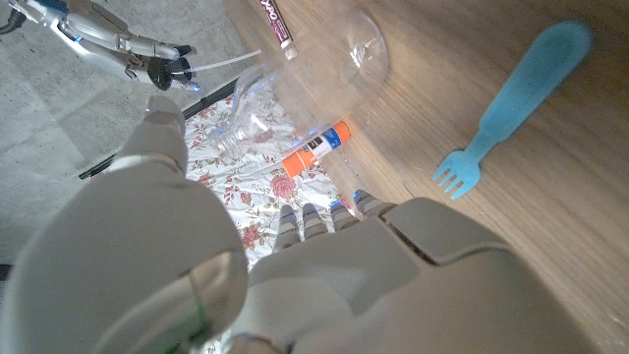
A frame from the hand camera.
Could you estimate how far pixel (102, 72) is from the camera, in mm? Format: JSON -> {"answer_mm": 757}
dist pixel (389, 39) to pixel (429, 85), in mm? Format: JSON -> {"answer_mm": 40}
Could you work out the distance between pixel (187, 93) and pixel (142, 102), in mm? Format: JSON -> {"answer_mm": 170}
